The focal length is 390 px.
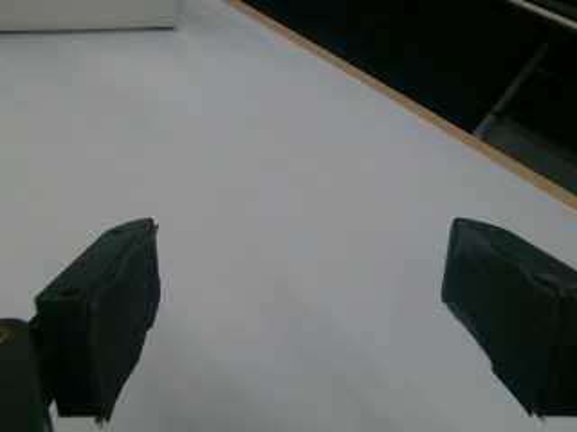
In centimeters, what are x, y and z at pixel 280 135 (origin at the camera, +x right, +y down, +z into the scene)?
(-0.7, -6.3, 30.8)

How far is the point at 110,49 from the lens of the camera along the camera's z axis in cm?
32.4

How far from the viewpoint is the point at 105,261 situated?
0.07 metres

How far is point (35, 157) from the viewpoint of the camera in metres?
0.20

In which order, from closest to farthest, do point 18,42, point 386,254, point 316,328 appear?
point 316,328
point 386,254
point 18,42

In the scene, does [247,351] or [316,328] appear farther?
[316,328]

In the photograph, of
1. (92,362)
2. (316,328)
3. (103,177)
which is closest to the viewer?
(92,362)

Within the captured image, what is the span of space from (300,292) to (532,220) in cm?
24.6

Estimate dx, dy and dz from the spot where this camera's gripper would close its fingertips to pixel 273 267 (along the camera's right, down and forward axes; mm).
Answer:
(-11, 20, 92)

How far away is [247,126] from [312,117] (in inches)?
2.94

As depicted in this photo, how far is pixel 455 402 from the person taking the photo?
0.597 feet

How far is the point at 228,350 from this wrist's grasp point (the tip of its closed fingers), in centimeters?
7.6

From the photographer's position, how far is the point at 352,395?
0.550 ft

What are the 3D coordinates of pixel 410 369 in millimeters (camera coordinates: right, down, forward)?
(57, 72, 187)

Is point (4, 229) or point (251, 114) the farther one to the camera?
point (251, 114)

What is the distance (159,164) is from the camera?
235 millimetres

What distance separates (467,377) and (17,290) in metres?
0.21

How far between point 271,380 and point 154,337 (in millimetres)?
51

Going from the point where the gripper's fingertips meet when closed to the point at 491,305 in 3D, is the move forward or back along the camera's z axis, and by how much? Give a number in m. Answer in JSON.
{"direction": "back", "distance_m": 0.031}

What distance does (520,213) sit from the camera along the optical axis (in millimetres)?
342

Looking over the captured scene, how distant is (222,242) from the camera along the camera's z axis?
0.675 feet

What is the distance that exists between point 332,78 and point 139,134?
26.0 cm

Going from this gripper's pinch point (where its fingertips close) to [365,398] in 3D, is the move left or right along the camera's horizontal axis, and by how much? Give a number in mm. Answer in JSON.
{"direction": "right", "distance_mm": 30}

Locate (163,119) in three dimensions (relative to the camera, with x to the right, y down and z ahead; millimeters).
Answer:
(-89, -68, 272)

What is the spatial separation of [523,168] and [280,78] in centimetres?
31.0

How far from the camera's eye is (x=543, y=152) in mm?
1543

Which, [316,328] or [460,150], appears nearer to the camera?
[316,328]
